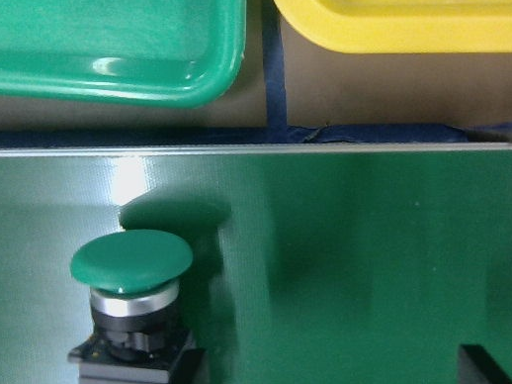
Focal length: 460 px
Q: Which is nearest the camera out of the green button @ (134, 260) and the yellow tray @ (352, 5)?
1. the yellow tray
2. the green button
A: 2.
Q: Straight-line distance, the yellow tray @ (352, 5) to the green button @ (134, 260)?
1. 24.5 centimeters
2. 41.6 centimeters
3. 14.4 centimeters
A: 3.
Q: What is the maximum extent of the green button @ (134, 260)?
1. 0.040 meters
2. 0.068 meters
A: 1.
